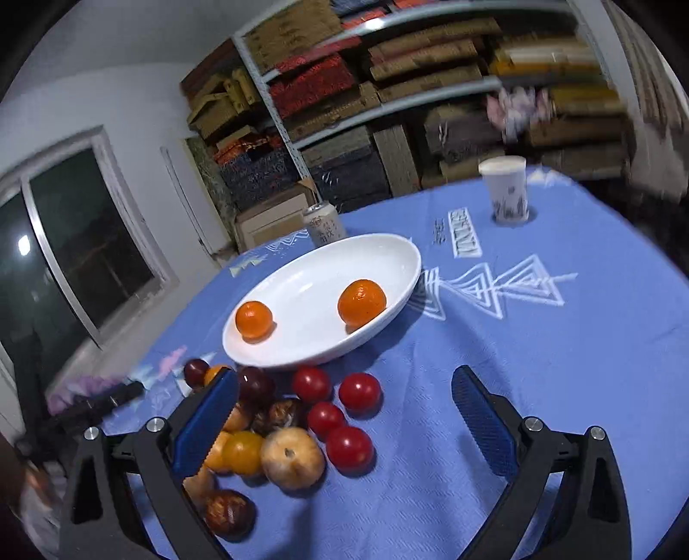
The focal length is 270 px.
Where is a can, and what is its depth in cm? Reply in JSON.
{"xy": [321, 220], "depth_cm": 44.9}
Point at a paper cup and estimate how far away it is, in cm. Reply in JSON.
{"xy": [503, 173], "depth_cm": 27.0}
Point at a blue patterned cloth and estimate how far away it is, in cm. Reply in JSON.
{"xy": [565, 312], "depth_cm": 16.5}
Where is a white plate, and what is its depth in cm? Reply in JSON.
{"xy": [302, 292], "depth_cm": 38.2}
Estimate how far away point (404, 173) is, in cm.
126.6
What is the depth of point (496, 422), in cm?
6.8
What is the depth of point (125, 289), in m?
1.076
